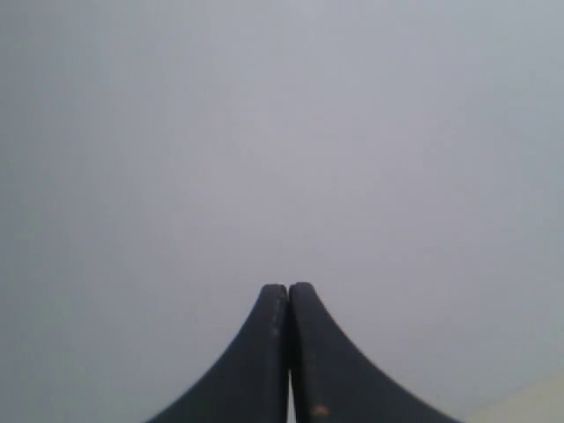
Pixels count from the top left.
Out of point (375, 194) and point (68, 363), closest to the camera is point (375, 194).
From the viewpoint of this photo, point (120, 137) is 66 cm away.
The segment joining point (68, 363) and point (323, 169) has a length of 56 cm.
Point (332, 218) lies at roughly 64 cm from the camera.
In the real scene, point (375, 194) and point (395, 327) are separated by 21 cm, point to point.
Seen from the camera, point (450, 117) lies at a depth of 59 cm.
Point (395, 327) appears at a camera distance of 67 cm.
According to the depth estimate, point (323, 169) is 63 cm from the camera.
